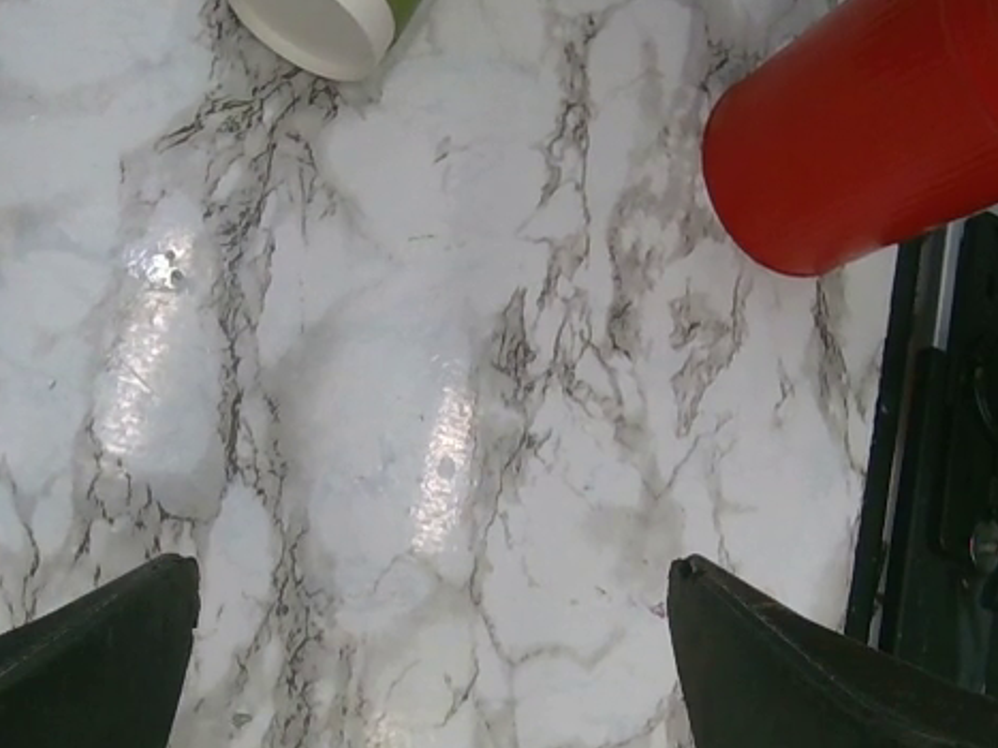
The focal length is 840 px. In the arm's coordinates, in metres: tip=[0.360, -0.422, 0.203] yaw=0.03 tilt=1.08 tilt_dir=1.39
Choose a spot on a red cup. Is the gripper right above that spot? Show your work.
Red cup: pixel (913, 114)
Going straight down, the gripper lands at: (275, 590)
Gap right in the image ≈ 0.210 m
Gap up in the image ≈ 0.173 m
Image right, in the arm's axes = (cos(yaw), sin(yaw)) = (cos(0.03), sin(0.03)) = (1.000, 0.030)
Image up, in the arm's axes = (-sin(yaw), cos(yaw)) = (-0.030, 1.000)
Move = gap right × image right + gap up × image up = 0.210 × (1.000, 0.030) + 0.173 × (-0.030, 1.000) = (0.205, 0.179) m
Goal = tip + move = (0.360, -0.422) + (0.205, 0.179) = (0.565, -0.243) m
Length of the move = √(0.205² + 0.179²) = 0.272 m
Lined up (within 0.02 m)? 0.272 ≥ 0.02, so no
